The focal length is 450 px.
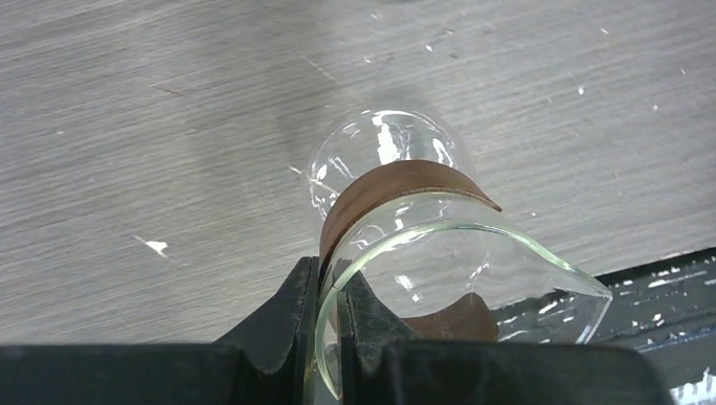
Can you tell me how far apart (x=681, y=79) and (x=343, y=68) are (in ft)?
0.657

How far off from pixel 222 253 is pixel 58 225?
0.322 feet

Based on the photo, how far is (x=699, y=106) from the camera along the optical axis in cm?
28.6

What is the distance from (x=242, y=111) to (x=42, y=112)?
0.109 meters

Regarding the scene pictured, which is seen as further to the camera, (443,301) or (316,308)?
(443,301)

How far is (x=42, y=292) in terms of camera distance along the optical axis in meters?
0.270

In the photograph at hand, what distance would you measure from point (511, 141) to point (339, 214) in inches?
6.54

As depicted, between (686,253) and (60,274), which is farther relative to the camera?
(686,253)

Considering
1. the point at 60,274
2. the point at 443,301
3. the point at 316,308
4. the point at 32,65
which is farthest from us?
the point at 60,274

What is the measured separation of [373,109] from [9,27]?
0.637 feet

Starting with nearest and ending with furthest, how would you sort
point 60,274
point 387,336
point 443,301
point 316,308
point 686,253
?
point 387,336
point 316,308
point 443,301
point 60,274
point 686,253

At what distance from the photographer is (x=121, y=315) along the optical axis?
0.924 feet

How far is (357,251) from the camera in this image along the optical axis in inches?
5.13

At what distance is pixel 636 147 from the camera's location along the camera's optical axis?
289mm

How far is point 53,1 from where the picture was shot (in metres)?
0.221

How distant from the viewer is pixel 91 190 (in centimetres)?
25.4

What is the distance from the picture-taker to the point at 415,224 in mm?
131

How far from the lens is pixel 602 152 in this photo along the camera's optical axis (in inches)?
11.32

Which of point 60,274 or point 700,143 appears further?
point 700,143

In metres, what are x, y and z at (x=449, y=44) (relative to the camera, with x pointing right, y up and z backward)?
(0.050, 0.087, -0.254)

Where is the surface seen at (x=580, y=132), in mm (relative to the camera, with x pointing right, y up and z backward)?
(134, 42, -281)

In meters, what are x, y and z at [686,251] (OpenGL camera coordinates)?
(0.224, -0.034, -0.319)
